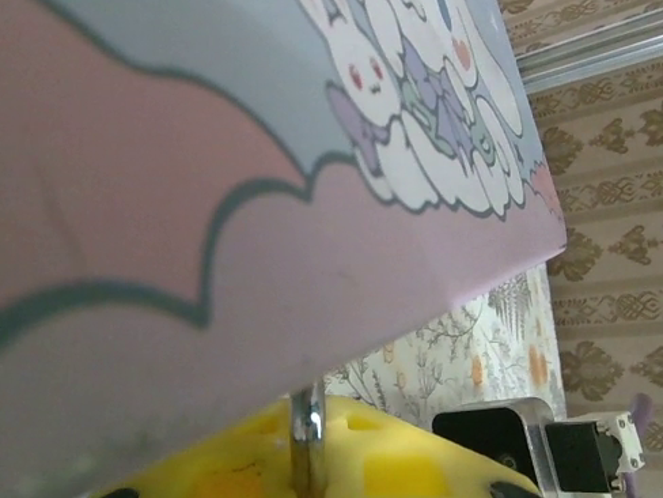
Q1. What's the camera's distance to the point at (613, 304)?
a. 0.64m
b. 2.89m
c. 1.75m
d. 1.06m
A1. a

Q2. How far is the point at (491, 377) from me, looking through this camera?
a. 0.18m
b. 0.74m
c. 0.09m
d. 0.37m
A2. d

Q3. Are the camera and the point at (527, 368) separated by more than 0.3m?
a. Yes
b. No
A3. a

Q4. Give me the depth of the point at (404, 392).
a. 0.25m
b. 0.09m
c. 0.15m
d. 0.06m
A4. a

